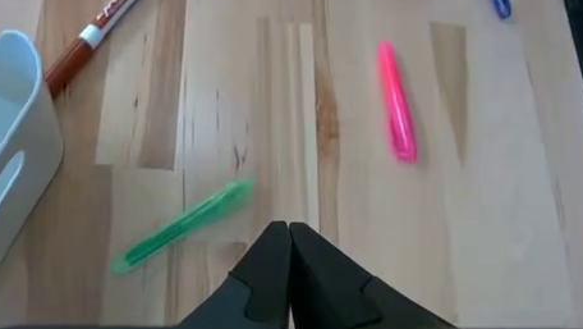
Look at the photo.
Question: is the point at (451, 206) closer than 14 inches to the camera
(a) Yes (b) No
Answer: a

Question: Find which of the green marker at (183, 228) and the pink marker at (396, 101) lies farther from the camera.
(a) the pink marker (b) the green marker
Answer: a

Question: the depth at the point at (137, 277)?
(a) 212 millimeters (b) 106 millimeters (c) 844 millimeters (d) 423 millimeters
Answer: a

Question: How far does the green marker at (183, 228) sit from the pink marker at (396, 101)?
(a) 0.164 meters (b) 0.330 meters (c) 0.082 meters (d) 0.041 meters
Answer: a

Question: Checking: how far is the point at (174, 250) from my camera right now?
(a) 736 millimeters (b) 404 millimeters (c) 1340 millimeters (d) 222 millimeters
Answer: d

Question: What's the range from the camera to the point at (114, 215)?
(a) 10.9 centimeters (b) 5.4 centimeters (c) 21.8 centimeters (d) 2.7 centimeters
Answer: c

